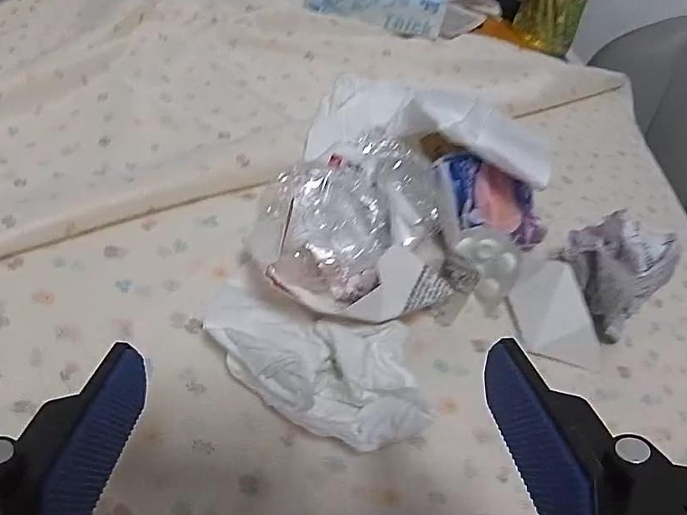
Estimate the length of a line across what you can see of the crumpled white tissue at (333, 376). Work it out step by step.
Actual size: about 8.2 cm
Edge pixels: (223, 349), (428, 400)
Size in the image = sqrt((428 - 223)^2 + (400 - 349)^2) = 211 px
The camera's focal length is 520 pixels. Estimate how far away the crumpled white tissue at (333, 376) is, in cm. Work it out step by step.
Distance = focal length * actual size / size in the image = 520 * 8.2 / 211 = 20.2 cm
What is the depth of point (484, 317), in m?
0.240
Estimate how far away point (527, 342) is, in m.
0.230
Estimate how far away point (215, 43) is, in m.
0.396
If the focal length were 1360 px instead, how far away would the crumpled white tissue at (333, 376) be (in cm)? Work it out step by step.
Distance = focal length * actual size / size in the image = 1360 * 8.2 / 211 = 52.9 cm
